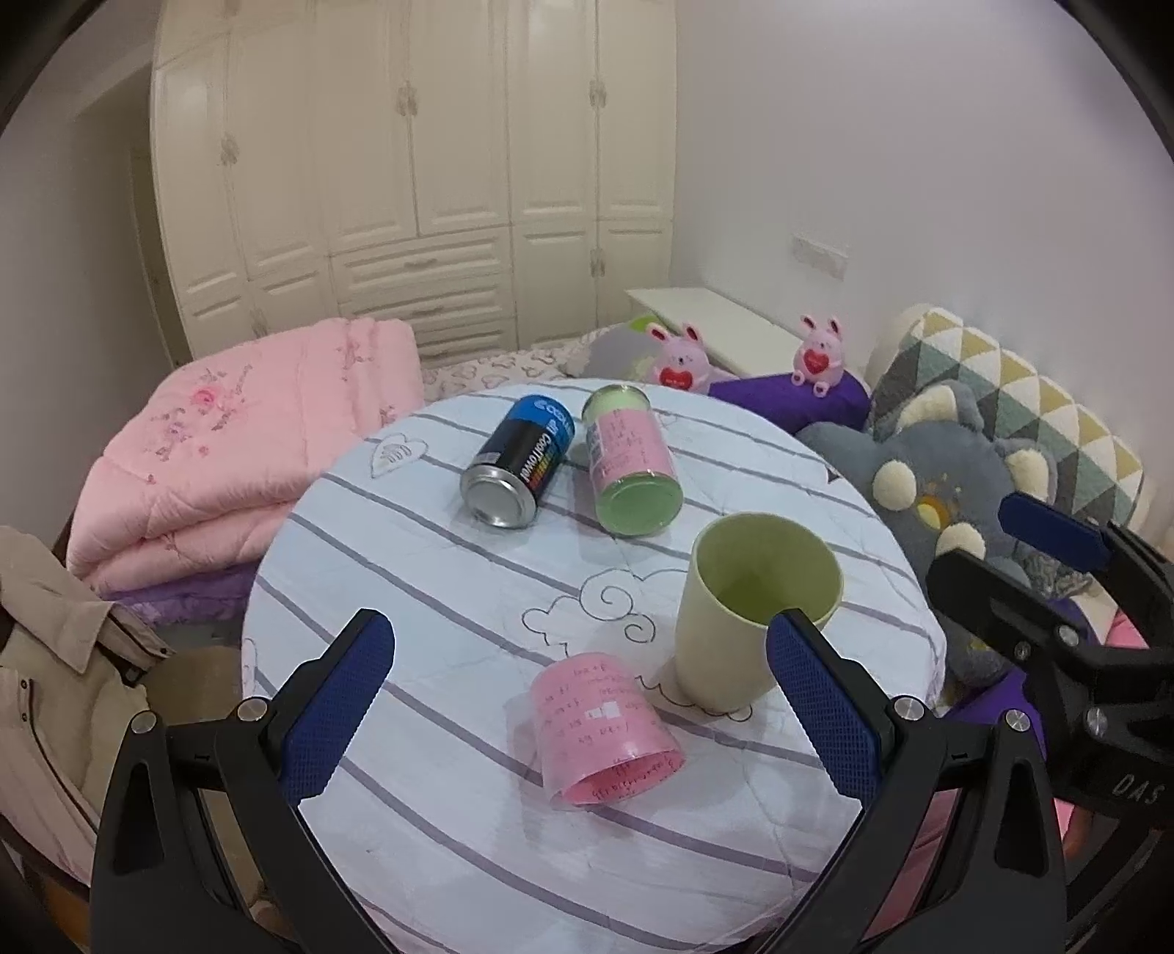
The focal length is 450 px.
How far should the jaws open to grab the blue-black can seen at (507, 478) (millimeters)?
58
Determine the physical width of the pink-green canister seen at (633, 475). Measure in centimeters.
6.1
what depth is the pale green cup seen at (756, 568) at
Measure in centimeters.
23.0
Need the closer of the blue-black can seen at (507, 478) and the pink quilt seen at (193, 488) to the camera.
blue-black can
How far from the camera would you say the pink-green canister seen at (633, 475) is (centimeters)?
31.2
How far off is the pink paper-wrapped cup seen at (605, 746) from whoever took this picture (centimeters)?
16.8
